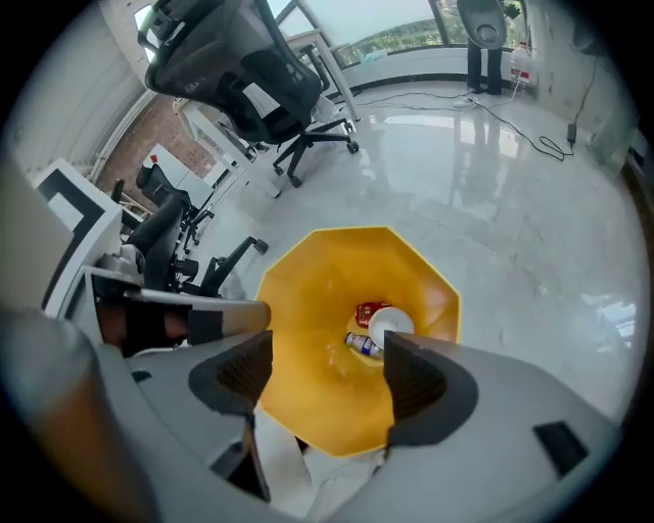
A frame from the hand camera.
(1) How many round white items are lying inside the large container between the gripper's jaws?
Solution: There is one round white item inside it.
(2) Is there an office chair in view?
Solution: Yes, there is.
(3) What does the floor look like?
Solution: The floor is pale, smooth and shiny, like polished tile.
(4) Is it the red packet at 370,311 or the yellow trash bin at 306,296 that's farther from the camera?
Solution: The red packet
